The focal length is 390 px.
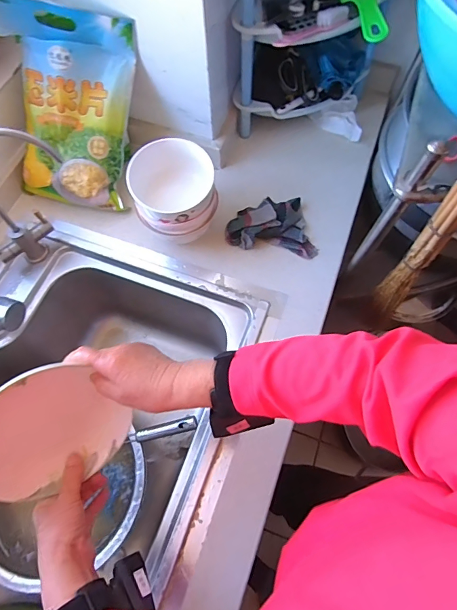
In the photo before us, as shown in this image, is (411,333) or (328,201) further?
(328,201)

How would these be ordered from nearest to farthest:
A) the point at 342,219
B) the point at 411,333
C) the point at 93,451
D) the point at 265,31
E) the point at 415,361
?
the point at 415,361 < the point at 411,333 < the point at 93,451 < the point at 265,31 < the point at 342,219

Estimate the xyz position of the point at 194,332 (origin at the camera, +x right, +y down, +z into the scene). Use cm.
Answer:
(-6.2, 5.0, 71.9)

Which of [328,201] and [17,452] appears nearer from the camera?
[17,452]

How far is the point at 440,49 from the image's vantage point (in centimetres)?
40.9

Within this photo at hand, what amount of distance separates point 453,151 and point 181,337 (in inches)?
20.77

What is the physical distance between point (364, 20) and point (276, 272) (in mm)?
396

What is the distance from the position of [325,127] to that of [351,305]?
0.40 m

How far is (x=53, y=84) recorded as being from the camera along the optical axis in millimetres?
574

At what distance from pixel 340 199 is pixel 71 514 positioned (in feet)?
1.98

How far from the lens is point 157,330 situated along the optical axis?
30.55 inches

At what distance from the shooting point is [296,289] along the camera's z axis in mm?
612

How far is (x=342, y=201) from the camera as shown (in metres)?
0.67

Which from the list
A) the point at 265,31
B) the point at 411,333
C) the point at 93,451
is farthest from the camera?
the point at 265,31

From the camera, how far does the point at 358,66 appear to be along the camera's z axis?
67.3 cm

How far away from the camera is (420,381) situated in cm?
26.1

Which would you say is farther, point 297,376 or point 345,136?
point 345,136

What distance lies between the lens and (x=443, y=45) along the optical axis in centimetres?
40.3

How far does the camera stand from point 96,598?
0.36m

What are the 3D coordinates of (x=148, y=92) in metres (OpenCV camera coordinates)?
(-0.132, -0.351, 0.630)

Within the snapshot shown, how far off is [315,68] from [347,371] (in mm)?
586

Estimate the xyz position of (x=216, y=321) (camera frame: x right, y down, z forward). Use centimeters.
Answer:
(-1.9, 2.7, 62.1)

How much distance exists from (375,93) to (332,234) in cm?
34.2
